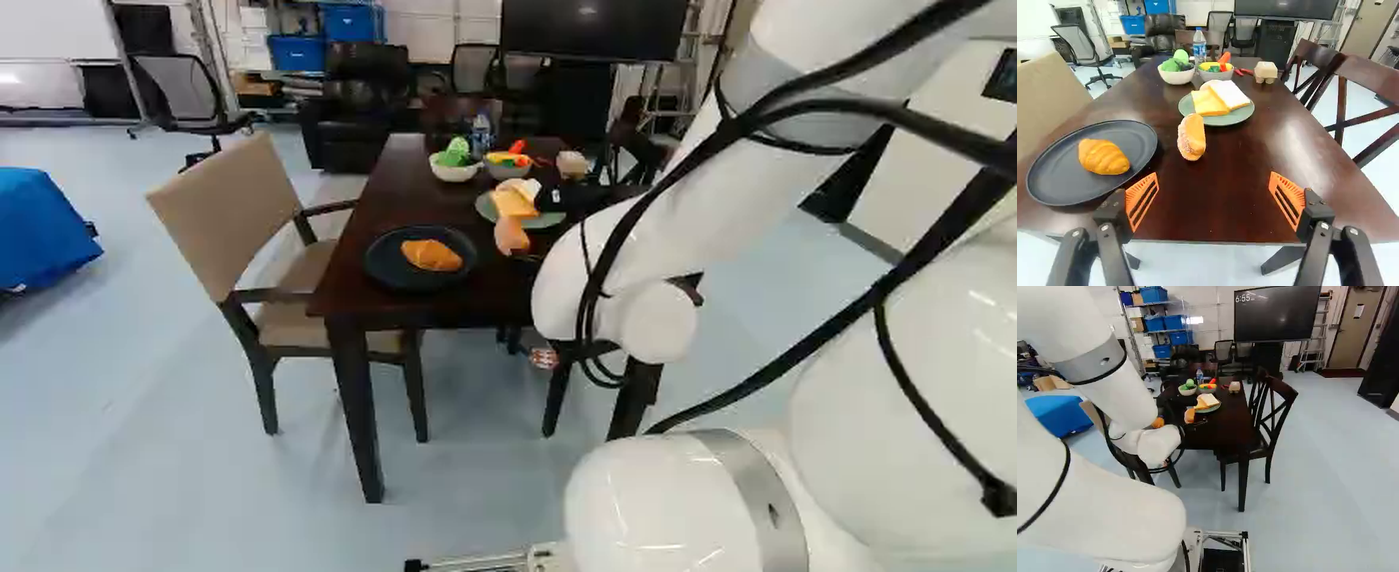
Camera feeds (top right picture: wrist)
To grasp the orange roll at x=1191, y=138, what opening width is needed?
5.9 cm.
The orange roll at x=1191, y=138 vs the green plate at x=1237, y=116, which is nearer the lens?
The orange roll.
